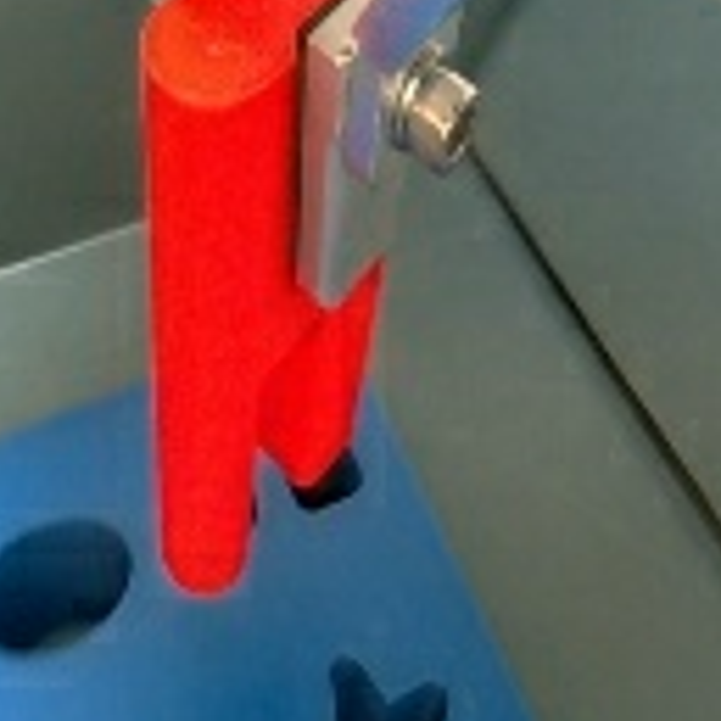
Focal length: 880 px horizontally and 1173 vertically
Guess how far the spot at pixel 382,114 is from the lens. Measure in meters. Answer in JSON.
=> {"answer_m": 0.117}
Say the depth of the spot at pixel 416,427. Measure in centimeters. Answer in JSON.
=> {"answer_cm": 34.7}
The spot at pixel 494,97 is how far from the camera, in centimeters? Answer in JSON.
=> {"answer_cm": 42.6}
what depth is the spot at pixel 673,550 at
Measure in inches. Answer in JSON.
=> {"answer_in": 13.2}
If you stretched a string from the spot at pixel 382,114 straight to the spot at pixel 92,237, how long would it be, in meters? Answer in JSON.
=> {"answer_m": 0.284}
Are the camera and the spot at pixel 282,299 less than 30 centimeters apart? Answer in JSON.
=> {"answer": true}
